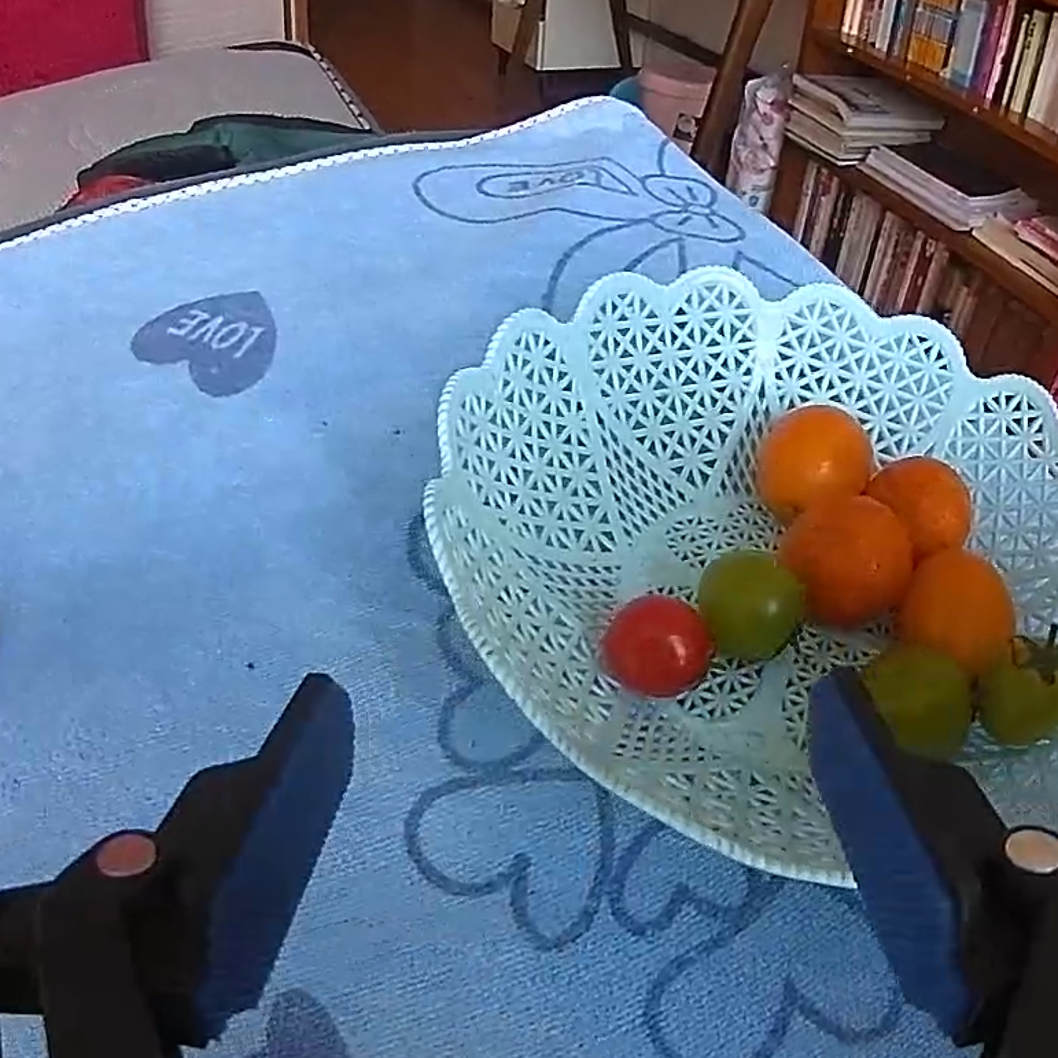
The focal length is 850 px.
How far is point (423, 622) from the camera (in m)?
0.239
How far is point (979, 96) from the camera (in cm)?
134.1
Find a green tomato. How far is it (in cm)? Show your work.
Pixel: (744, 597)
Endpoints: (727, 553), (778, 652)
Size in the image = √((778 - 727)² + (652 - 553)²) = 111 px
Physical size ≈ 3.0 cm
Distance from the camera = focal length × physical size / size in the image = 850 × 3.0 / 111 = 23.0 cm
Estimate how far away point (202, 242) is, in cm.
38.7
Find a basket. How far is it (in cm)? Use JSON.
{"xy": [600, 442], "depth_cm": 26.9}
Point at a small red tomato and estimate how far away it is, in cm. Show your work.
Pixel: (653, 640)
Endpoints: (607, 629), (709, 663)
Size in the image = √((709 - 607)² + (663 - 629)²) = 108 px
Physical size ≈ 2.7 cm
Distance from the camera = focal length × physical size / size in the image = 850 × 2.7 / 108 = 21.2 cm
